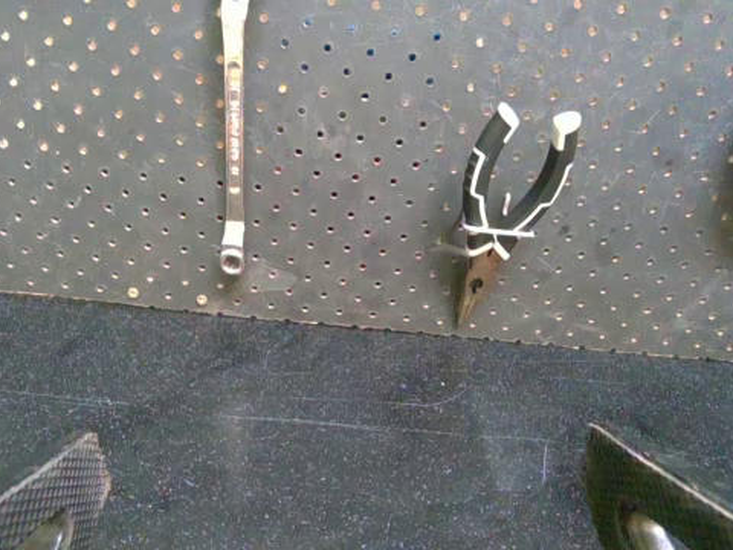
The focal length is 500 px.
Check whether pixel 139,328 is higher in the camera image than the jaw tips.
Yes.
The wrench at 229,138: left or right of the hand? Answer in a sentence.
To bring the tool in line with the wrench at 229,138, nudge it left.
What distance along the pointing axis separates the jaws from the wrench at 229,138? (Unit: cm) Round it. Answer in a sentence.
The wrench at 229,138 lies ahead of the gripper tips, along the gripper axis, by 24 cm.
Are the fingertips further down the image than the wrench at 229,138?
Yes.
